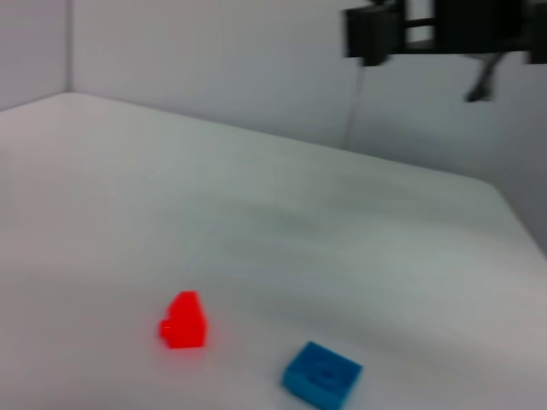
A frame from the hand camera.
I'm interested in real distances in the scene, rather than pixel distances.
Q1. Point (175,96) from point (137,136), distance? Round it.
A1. 6 inches.

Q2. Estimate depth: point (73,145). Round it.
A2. 21 inches.

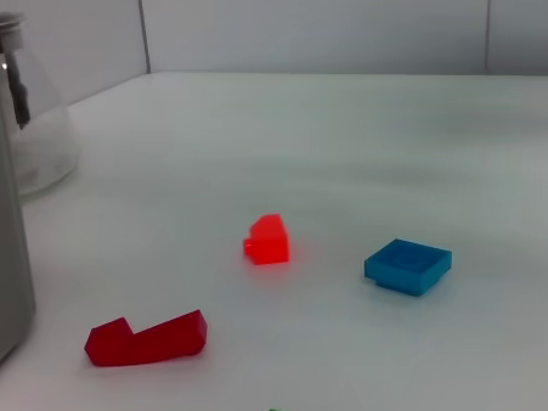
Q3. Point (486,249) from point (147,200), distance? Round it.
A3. 9 inches.

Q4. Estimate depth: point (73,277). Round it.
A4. 15 inches.

